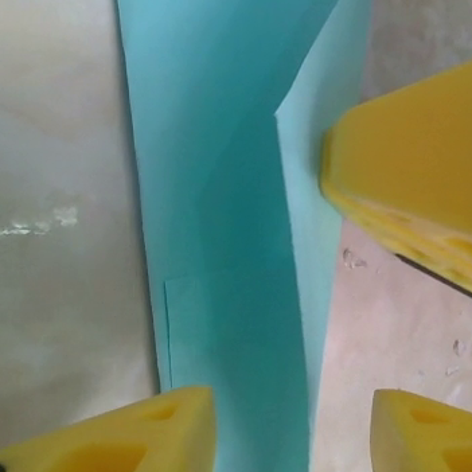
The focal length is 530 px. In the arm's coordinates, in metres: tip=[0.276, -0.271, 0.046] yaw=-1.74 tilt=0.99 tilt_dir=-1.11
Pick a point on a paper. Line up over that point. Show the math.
Paper: pixel (218, 162)
Where the gripper would land: (177, 383)
Error right in the picture ~ 0.011 m
Error up in the picture ~ 0.050 m
Picture right, in the arm's axes = (cos(yaw), sin(yaw)) = (cos(-1.74), sin(-1.74)) = (-0.168, -0.986)
Picture up, in the arm's axes = (-sin(yaw), cos(yaw)) = (0.986, -0.168)
Move = error right * picture right + error up * picture up = 0.011 * (-0.168, -0.986) + 0.050 * (0.986, -0.168) = (0.047, -0.019) m
Goal = tip + move = (0.276, -0.271) + (0.047, -0.019) = (0.323, -0.290) m
Distance to move = sqrt(0.047**2 + (-0.019)**2) = 0.051 m
Lined up to begin with (within 0.02 m)? 0.051 >= 0.02, so no
